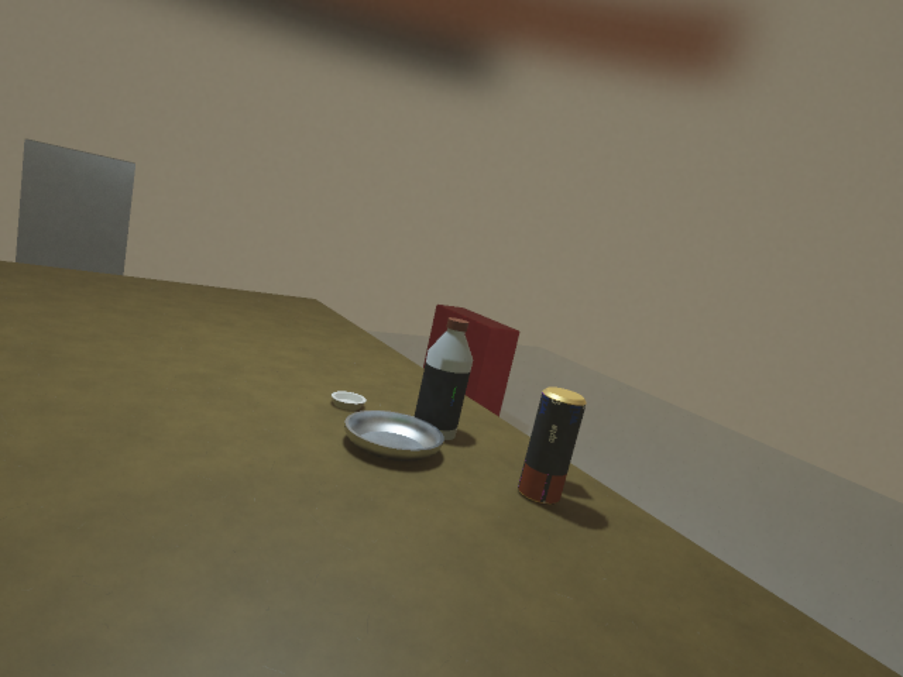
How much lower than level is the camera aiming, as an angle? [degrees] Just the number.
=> 10
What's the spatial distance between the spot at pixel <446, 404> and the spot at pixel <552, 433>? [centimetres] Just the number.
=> 18.9
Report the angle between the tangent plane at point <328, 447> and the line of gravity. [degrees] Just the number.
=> 90
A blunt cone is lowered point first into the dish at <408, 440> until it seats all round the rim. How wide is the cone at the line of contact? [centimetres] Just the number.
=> 12.3
